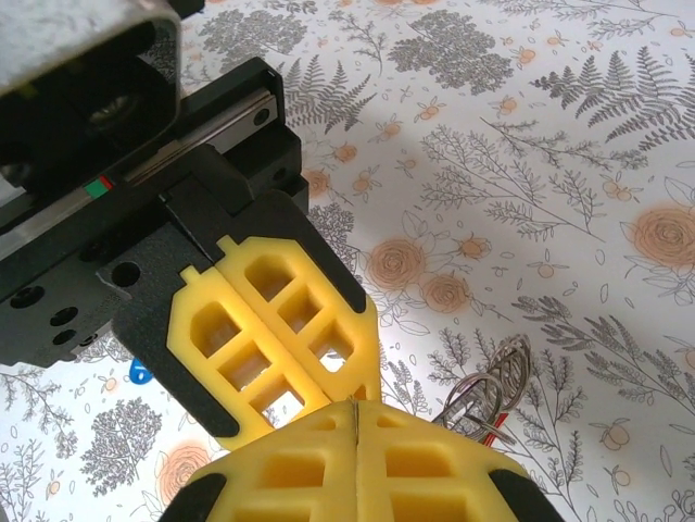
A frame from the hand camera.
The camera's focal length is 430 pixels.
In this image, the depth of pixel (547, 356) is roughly 24.6 cm.
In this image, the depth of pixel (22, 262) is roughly 9.5 cm.
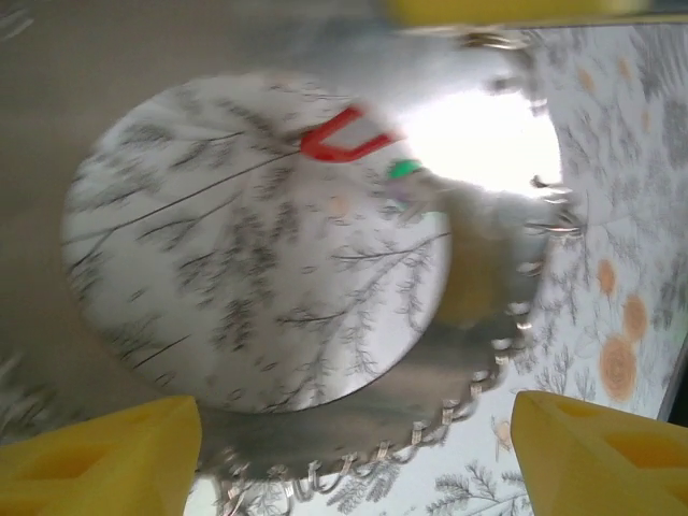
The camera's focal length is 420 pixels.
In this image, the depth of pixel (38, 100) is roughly 12.1 cm.
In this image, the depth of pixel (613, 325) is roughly 25.7 cm.
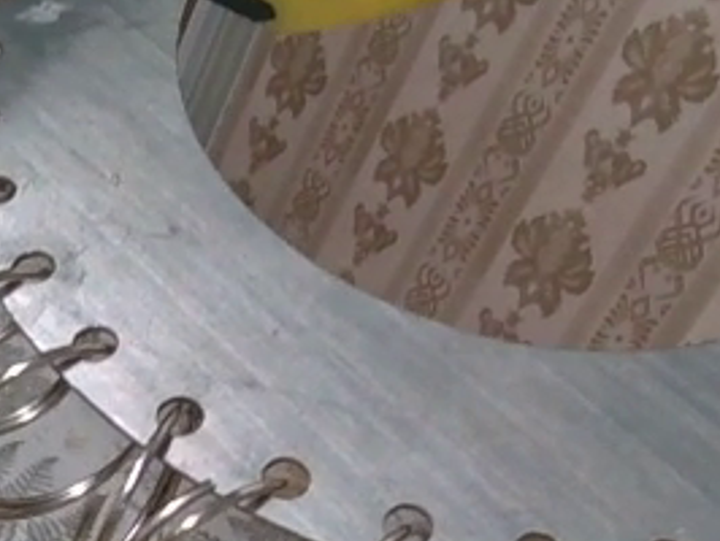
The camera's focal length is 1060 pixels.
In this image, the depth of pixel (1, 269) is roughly 10.1 cm.
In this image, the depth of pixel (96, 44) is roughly 12.3 cm.
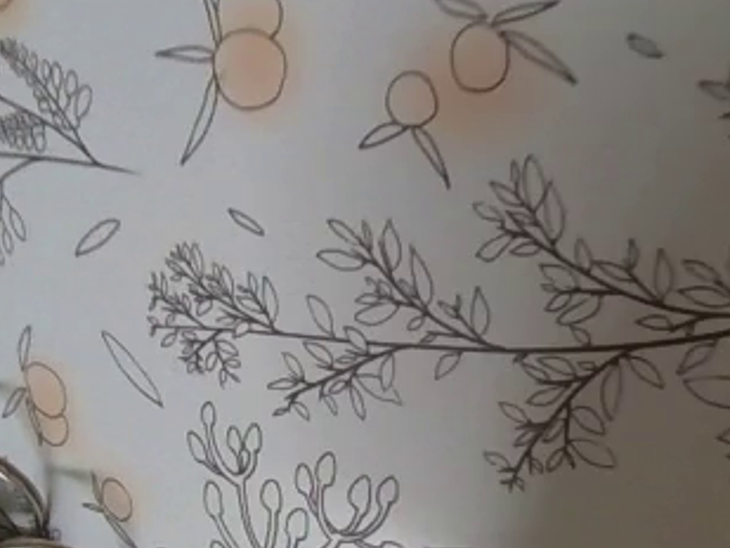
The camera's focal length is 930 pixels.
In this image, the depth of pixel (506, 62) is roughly 9.1 cm.
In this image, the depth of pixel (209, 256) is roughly 12.1 cm.
